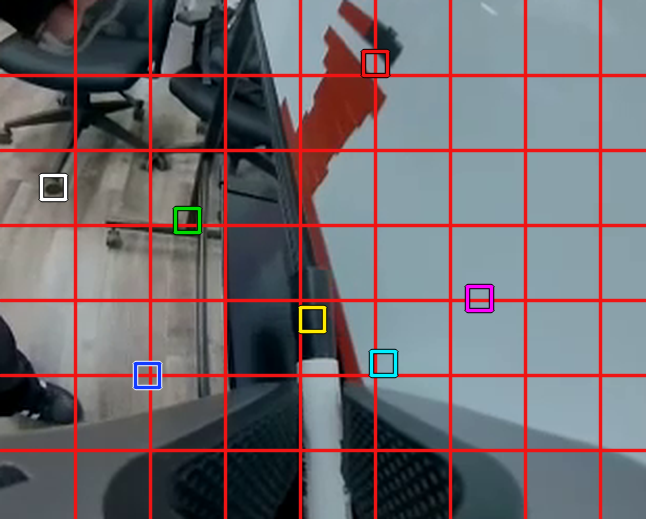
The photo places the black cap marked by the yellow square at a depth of 4.7 inches.
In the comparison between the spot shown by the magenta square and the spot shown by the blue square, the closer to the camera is the spot shown by the magenta square.
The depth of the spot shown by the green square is 41.7 inches.
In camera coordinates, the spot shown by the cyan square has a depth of 4.5 inches.
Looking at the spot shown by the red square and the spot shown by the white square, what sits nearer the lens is the spot shown by the red square.
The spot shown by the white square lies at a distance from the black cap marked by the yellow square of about 52.6 inches.
